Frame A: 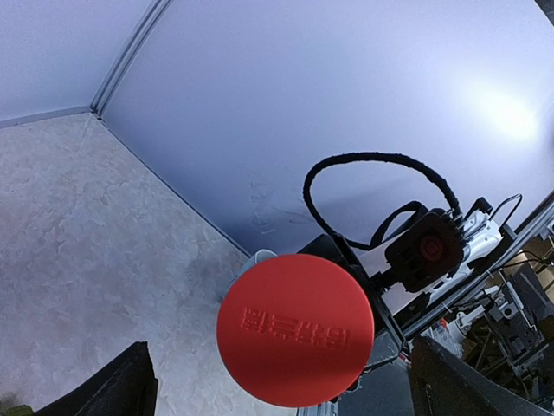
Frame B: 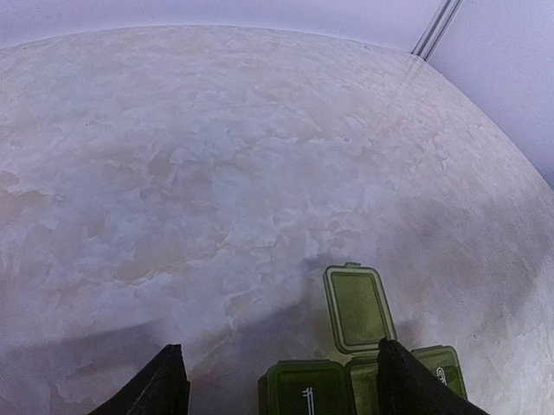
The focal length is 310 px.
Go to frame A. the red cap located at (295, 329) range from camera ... 9 cm.
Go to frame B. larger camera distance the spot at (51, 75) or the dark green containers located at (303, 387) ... The spot at (51, 75).
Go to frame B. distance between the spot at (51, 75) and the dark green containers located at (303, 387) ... 27 cm.
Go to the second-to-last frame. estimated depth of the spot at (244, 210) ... 72 cm.
